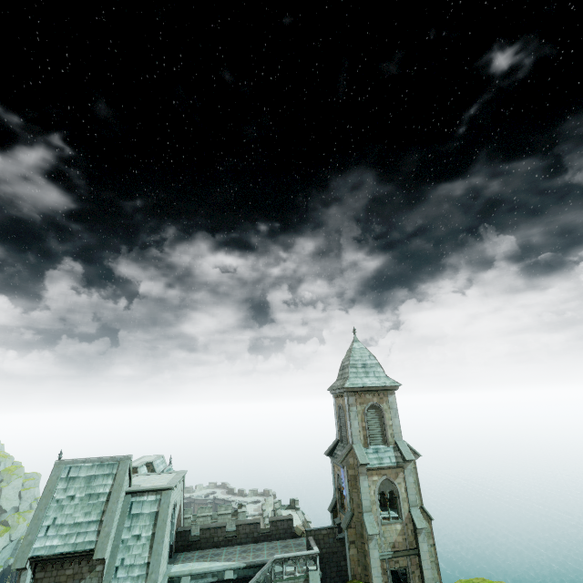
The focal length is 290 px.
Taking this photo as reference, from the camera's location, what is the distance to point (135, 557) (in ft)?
68.6

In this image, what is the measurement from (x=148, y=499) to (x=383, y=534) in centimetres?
1914

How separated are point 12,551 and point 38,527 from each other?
67786 millimetres

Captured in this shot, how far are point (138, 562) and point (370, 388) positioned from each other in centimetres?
2219

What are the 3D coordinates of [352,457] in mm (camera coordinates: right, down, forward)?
(5384, 14775, 25906)

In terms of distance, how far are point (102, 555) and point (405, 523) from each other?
74.1ft

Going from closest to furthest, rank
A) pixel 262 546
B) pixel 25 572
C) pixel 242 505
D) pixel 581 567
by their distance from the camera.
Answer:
pixel 25 572 < pixel 262 546 < pixel 242 505 < pixel 581 567

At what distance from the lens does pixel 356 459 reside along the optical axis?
25.1 metres

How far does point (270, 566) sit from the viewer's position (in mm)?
21812

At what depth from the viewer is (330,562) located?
80.7 feet

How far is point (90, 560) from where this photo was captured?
1998 centimetres

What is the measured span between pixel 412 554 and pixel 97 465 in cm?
2609

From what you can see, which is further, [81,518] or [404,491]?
[404,491]

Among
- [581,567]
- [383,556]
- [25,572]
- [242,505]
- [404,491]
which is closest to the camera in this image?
[25,572]

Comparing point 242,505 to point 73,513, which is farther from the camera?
point 242,505

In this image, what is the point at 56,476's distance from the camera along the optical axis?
2244cm

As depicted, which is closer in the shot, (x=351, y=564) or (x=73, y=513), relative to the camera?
(x=73, y=513)

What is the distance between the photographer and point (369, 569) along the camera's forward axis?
73.7ft

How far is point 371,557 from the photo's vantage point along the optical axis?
22.3 metres

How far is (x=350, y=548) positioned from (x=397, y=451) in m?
8.43

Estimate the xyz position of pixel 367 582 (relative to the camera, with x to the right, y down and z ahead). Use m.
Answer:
(5.79, 22.14, 22.17)

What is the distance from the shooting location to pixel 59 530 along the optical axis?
66.8 feet

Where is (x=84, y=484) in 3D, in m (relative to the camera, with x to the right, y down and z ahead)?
(-15.93, 14.81, 22.41)
